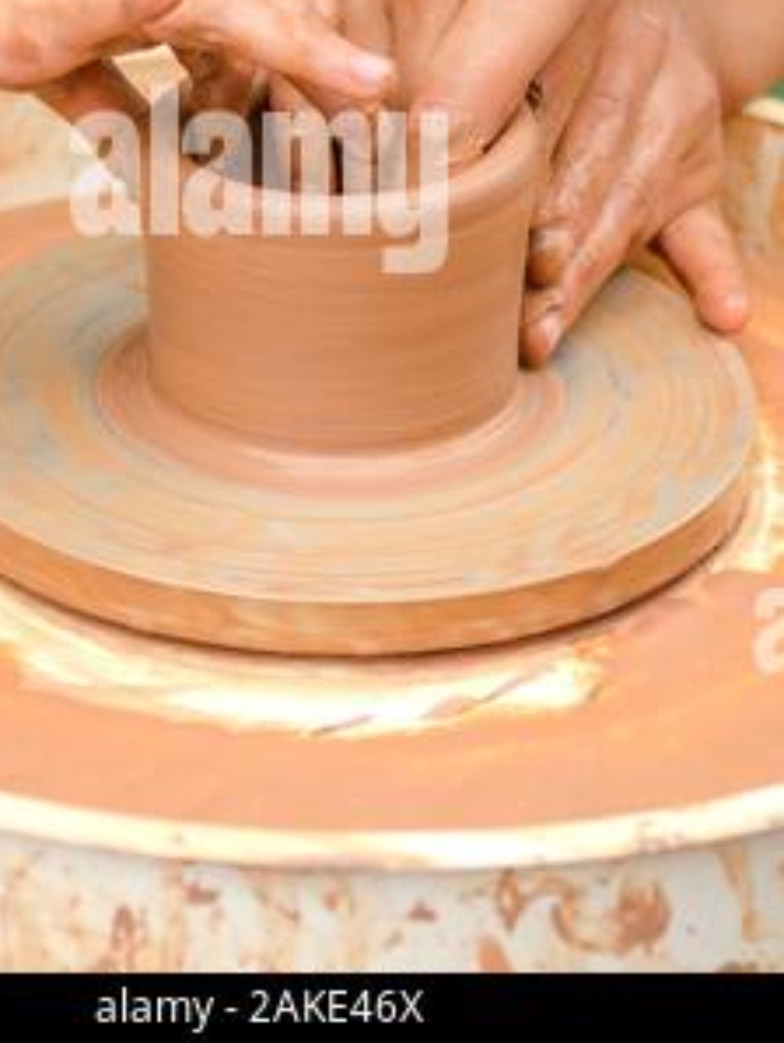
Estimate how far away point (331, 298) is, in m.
1.212
